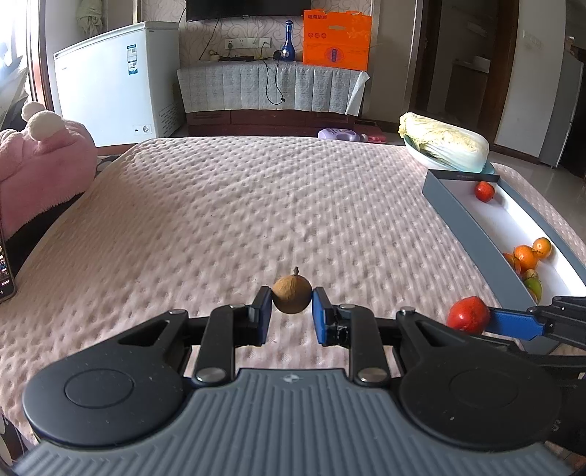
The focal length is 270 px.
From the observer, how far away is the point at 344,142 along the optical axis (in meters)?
0.53

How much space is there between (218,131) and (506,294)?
6.214 feet

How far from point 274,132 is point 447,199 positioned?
1591mm

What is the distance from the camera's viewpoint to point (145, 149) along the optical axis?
0.49 meters

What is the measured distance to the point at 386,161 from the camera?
474mm

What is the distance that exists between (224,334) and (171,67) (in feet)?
6.82

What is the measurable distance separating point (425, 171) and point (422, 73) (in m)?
3.19

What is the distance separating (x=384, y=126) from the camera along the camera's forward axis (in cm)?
204.7

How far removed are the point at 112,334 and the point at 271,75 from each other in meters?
1.70

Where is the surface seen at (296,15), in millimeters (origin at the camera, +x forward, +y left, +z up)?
(1523, -35, 1535)

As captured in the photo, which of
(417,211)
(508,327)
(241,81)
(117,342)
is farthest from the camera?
(241,81)

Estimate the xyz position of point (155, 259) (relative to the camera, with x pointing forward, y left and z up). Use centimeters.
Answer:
(26.3, 14.5, -3.2)

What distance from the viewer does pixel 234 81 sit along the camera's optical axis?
1555 mm

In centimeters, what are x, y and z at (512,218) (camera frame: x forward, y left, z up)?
(35.0, -37.3, 1.8)

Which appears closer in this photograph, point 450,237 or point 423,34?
point 450,237

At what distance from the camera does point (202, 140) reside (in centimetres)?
52.1

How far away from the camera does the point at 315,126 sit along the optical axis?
1730 mm

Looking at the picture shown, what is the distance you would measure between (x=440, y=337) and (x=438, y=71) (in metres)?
3.75

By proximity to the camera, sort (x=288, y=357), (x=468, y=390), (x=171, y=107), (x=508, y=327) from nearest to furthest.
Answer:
(x=468, y=390) < (x=508, y=327) < (x=288, y=357) < (x=171, y=107)

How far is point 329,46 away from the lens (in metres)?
1.40

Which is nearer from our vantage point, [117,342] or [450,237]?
[117,342]

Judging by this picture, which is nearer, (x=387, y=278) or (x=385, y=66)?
(x=387, y=278)

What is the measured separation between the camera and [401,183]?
41.4cm
